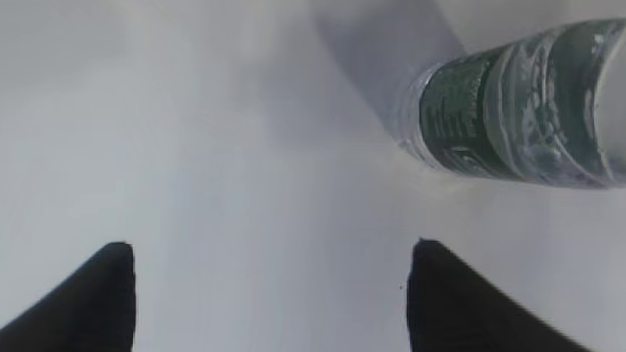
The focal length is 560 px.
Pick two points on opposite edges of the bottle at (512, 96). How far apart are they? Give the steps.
True size ≈ 5.0 cm
Endpoints: (512, 43), (512, 179)
Apparent size = 179 − 43 = 136 px
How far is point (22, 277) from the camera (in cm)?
25.1
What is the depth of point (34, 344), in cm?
7.9
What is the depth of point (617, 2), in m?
0.30
